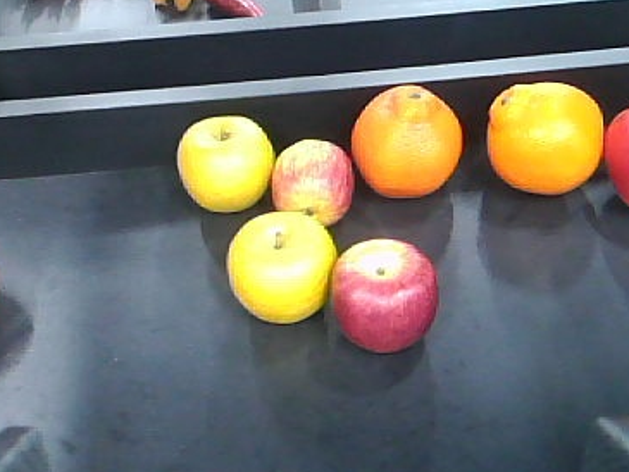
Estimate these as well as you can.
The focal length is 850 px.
How far from the camera would you say the spot at (443, 211) is? Tell me briefly. -> It's about 0.718 metres away.
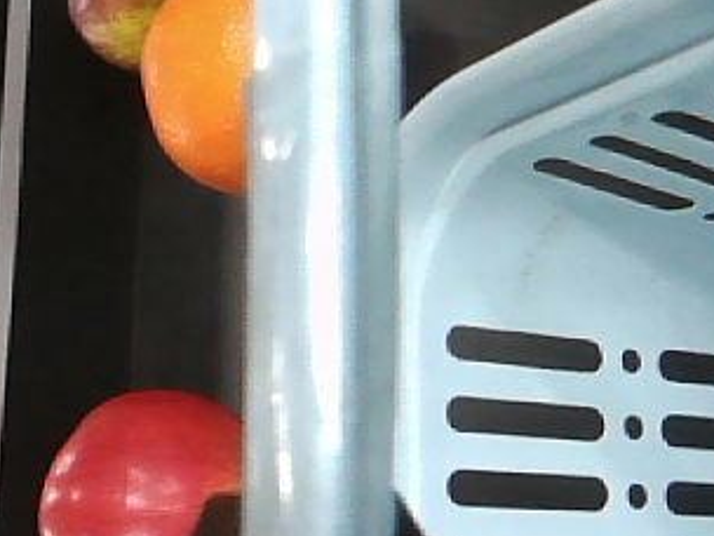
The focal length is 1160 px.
How far from the camera would you say the spot at (283, 240) is? Tell me briefly. -> It's about 0.088 metres away.
